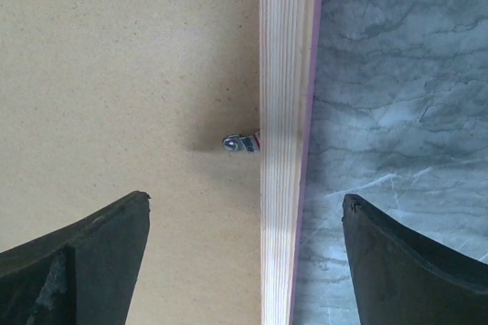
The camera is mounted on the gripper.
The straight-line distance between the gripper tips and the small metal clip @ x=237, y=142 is 3 centimetres.
